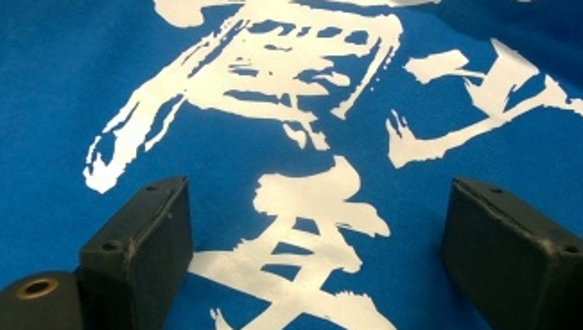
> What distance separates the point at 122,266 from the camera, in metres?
0.062 m, roughly.
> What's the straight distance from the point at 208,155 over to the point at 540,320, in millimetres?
They're about 105 mm apart.
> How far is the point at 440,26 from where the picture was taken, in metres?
Close to 0.164 m.
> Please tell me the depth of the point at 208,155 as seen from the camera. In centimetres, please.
Around 13.8 cm.
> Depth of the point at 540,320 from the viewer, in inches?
The point at 540,320 sits about 2.6 in away.
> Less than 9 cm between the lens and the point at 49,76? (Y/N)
N
